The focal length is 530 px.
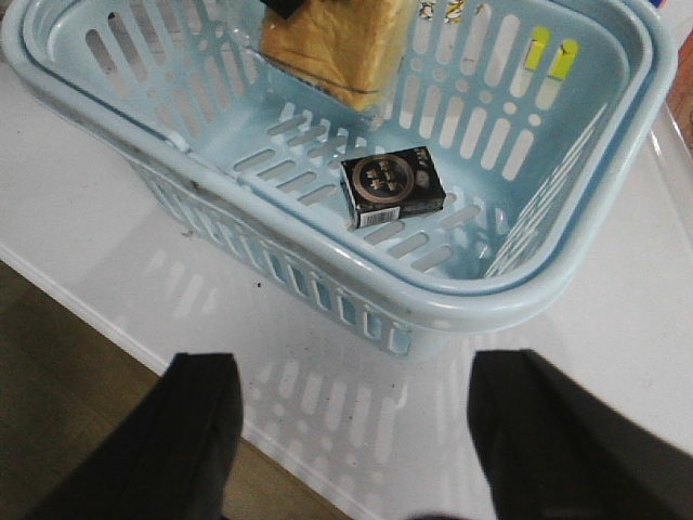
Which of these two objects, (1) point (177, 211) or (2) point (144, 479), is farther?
(1) point (177, 211)

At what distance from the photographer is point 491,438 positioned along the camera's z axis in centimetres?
9.9

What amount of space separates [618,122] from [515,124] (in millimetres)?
134

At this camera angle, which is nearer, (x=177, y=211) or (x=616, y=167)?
(x=616, y=167)

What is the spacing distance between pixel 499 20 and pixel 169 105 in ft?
0.786

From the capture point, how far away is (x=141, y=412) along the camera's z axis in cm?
9.3

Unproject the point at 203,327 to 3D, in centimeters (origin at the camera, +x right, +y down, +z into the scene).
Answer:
(-10.3, 5.9, 39.5)

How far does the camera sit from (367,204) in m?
0.406

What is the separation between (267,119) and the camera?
484 mm

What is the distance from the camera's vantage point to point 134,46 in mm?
350

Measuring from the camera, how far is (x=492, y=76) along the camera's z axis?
0.366 metres

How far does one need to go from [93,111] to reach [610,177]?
0.236 metres

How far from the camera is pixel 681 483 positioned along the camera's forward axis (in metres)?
0.069

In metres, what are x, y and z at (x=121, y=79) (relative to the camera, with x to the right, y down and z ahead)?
(-0.146, -0.110, 0.354)

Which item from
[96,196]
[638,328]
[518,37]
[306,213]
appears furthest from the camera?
[96,196]

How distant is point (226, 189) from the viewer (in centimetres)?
22.9

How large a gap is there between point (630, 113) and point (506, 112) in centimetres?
13.3

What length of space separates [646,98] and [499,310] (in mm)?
138

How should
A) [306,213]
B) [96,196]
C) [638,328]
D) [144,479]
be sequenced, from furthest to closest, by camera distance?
[96,196]
[638,328]
[306,213]
[144,479]

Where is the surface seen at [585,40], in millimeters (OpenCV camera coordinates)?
(140, -119, 310)

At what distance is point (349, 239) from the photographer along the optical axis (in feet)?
0.715

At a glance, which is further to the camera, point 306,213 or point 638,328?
point 638,328

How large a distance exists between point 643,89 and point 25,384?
4.112 ft
